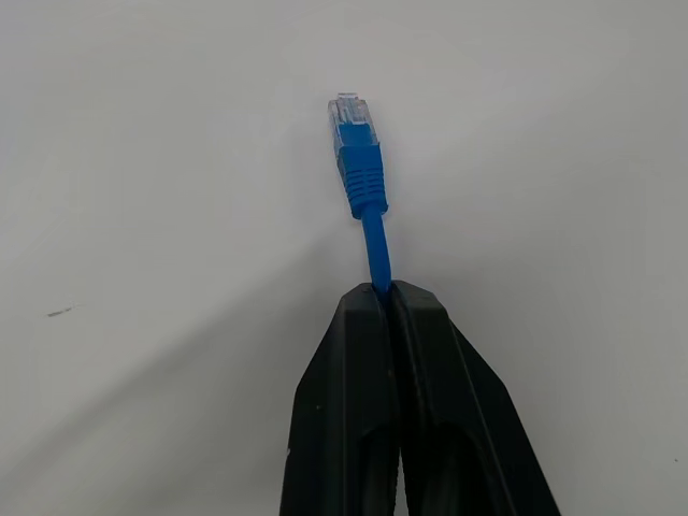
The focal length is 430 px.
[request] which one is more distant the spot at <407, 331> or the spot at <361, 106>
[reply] spot at <361, 106>
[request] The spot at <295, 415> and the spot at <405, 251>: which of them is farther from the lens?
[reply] spot at <405, 251>
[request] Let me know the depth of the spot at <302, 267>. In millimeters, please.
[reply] 114
